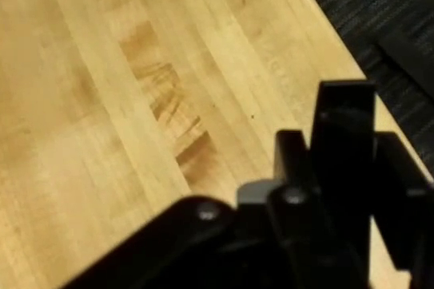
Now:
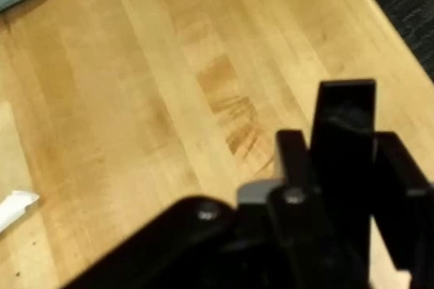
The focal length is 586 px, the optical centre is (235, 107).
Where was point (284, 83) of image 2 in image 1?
[205, 48]
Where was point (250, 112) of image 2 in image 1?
[173, 78]
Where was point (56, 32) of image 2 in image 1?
out of view
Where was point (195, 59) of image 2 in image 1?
[117, 26]
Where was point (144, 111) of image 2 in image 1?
[69, 79]
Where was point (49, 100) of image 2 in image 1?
out of view
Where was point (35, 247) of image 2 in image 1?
out of view
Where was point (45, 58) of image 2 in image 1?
out of view
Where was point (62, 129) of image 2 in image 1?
out of view
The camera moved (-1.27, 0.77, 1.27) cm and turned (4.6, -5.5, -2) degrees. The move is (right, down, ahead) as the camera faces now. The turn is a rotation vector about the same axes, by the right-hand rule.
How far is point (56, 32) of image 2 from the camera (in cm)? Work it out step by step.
In image 1: out of view, so can't triangulate
Depth: about 45.2 cm
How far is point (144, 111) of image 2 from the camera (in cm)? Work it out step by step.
In image 1: (69, 79)
Lens distortion: small
Without the rotation = (69, 79) rotated by (-4.6, 5.5, 2) degrees = (129, 122)
Disparity in x = 129 - 144 = -15 px
Pixels from centre = 129 - 235 = -106 px
Depth = (focal length * move right - pixels from centre * move ahead) / disparity = (586 * (-1.27) - (-106) * 1.27) / (-15) = (-744.22 - (-134.62)) / (-15) = -609.6 / (-15) = 40.6 cm
